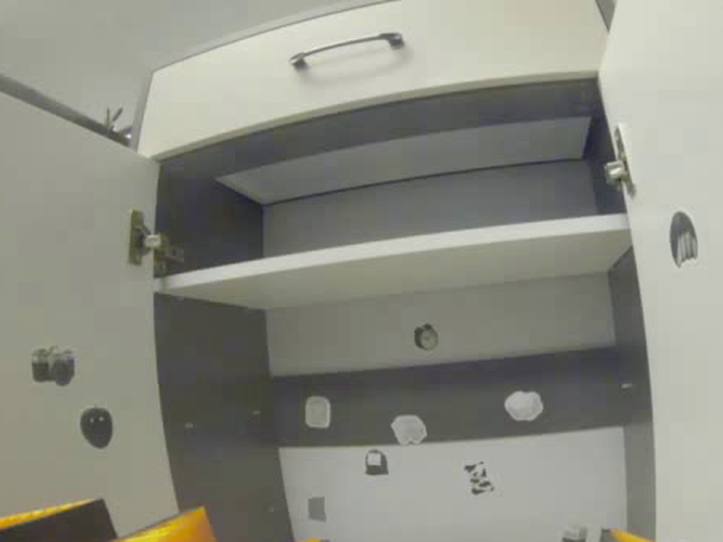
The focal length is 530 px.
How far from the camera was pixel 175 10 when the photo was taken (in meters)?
1.09

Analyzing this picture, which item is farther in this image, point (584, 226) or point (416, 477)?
point (416, 477)

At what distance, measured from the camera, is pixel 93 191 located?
39.4cm

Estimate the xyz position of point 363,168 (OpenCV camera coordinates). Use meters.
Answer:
(0.000, -0.133, 0.576)

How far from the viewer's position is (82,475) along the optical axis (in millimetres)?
329

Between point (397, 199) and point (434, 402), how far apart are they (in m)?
0.28

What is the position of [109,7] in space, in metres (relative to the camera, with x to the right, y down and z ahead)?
(-0.761, -0.872, 1.154)

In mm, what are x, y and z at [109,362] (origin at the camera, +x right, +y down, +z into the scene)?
(-216, 78, 389)

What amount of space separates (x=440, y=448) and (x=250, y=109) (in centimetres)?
46.6

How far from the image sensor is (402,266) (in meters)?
0.44

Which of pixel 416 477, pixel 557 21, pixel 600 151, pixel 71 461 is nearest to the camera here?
pixel 71 461

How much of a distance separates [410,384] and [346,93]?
37.2cm

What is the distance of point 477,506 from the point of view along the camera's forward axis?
53.7 cm

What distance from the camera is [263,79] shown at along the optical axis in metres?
0.45

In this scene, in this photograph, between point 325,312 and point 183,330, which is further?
point 325,312

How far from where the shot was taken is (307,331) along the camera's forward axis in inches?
25.00

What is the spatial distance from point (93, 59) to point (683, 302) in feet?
4.78

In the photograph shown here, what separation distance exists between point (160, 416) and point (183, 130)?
0.30 meters

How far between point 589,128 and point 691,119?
0.30 metres

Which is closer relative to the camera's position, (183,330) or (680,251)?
(680,251)

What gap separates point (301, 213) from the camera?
0.66 metres

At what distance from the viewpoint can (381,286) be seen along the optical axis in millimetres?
533

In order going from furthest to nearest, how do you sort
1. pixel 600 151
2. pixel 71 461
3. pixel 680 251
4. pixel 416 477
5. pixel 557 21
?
pixel 416 477
pixel 600 151
pixel 557 21
pixel 71 461
pixel 680 251
